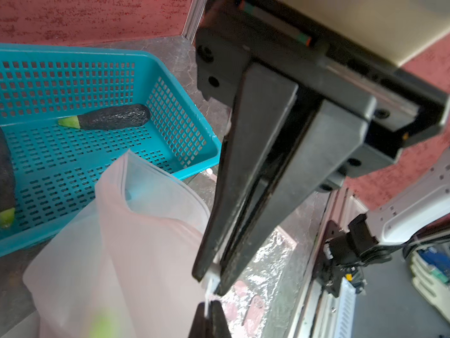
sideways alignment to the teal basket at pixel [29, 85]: Left 27 centimeters.
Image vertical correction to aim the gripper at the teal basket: Up.
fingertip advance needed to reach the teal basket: 30 centimeters.
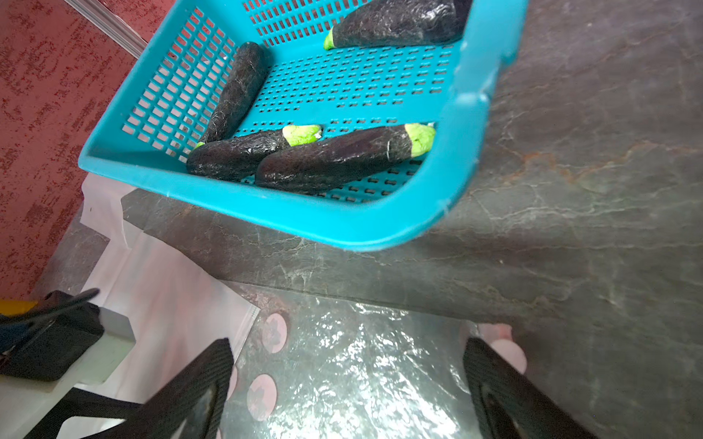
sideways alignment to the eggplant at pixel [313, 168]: Left 3 centimeters.
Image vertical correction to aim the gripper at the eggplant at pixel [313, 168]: Up.
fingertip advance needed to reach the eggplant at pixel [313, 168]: 12 centimeters.
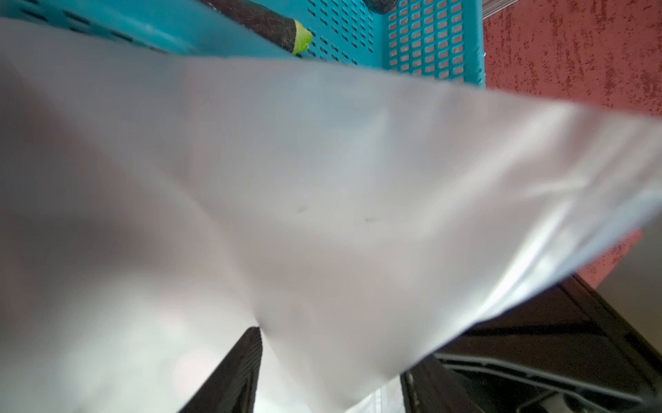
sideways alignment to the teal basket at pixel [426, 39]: Right 11 centimeters.
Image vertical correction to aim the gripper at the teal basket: Up.
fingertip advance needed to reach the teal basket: 25 centimeters.
